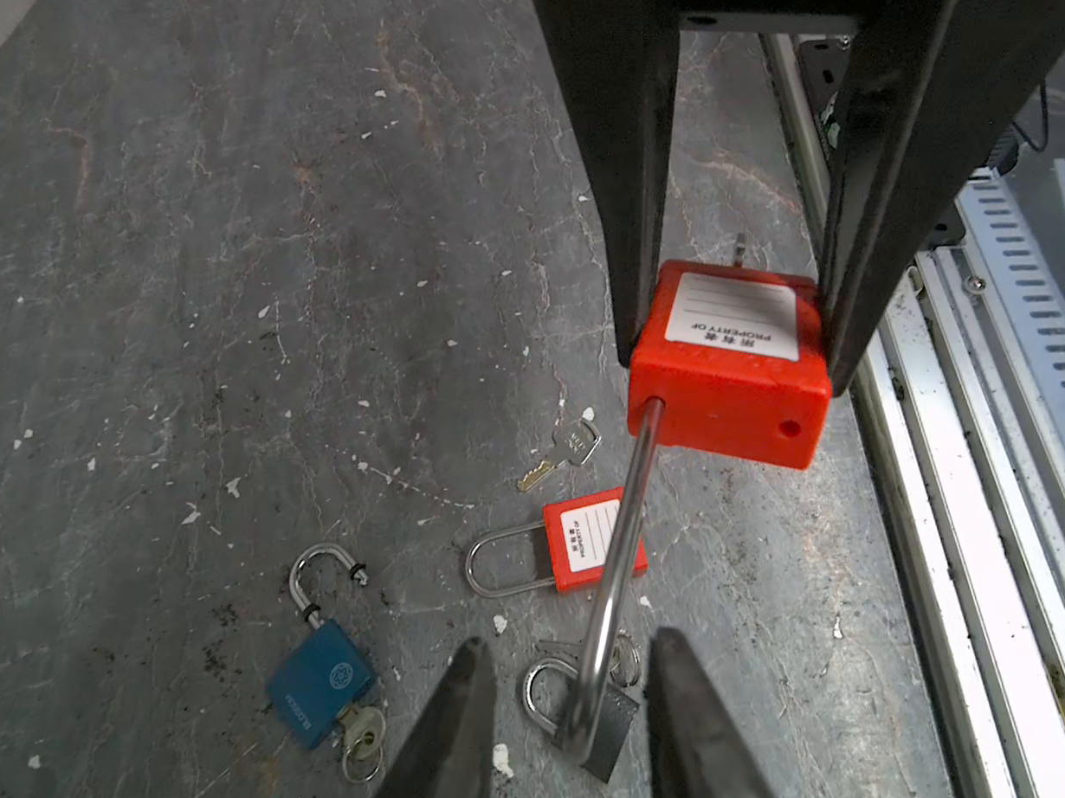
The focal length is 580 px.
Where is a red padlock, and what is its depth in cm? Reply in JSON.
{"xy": [726, 356], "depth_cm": 11.8}
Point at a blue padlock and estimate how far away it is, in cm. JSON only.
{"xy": [322, 677], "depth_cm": 26.5}
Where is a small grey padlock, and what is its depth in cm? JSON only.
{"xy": [616, 720], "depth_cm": 25.2}
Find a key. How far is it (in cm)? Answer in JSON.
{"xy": [576, 439], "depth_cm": 32.8}
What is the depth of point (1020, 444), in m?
0.311
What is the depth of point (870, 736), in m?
0.255
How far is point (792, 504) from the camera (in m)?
0.306
